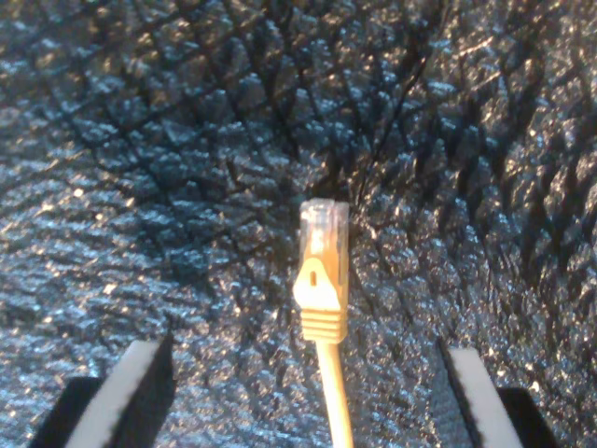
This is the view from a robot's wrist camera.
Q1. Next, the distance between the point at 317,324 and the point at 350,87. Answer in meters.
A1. approx. 0.059 meters

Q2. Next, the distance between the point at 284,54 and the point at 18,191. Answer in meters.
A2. approx. 0.071 meters

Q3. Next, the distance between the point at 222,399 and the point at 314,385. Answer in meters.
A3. approx. 0.028 meters

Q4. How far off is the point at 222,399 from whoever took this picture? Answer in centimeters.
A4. approx. 16.9 centimeters

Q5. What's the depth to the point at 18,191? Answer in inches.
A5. approx. 5.4 inches

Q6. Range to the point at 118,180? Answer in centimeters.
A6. approx. 13.6 centimeters

